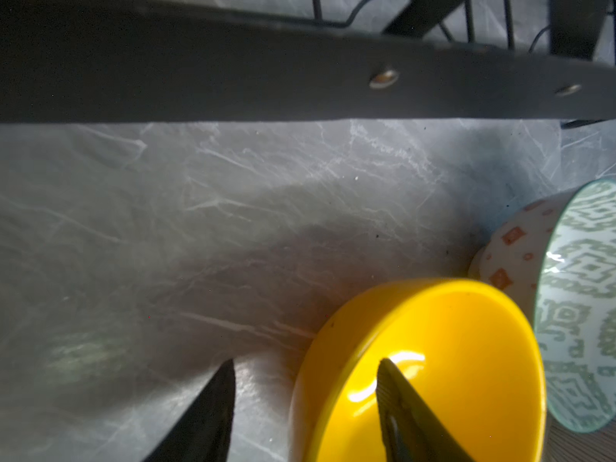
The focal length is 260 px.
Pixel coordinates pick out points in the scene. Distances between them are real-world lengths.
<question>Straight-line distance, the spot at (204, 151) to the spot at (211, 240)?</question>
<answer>36 mm</answer>
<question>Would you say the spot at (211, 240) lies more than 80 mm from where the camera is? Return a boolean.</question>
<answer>true</answer>
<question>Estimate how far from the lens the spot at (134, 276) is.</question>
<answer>104 mm</answer>
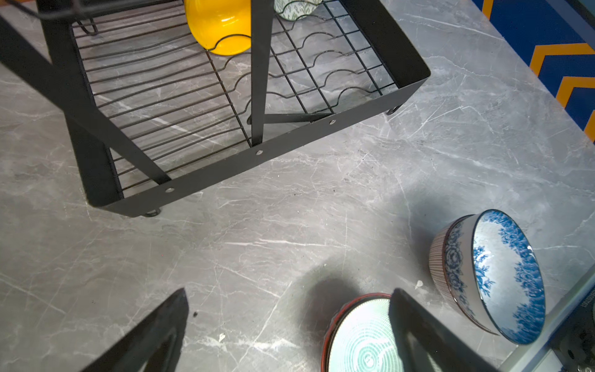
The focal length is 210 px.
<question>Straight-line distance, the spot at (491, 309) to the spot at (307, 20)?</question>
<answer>462 mm</answer>
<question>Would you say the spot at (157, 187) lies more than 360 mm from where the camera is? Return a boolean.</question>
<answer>false</answer>
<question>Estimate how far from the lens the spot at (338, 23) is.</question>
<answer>369 mm</answer>
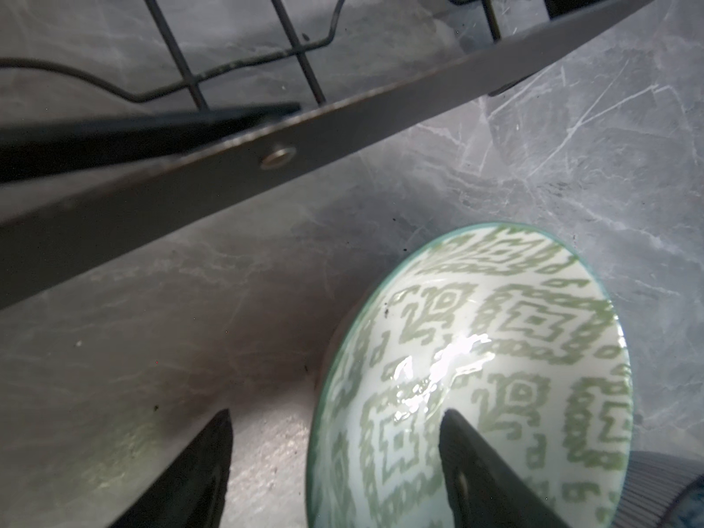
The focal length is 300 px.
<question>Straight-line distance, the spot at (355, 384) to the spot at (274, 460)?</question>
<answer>45 mm</answer>
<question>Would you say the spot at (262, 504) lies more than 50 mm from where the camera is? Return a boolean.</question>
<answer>true</answer>
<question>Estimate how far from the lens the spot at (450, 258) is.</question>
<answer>106 mm</answer>
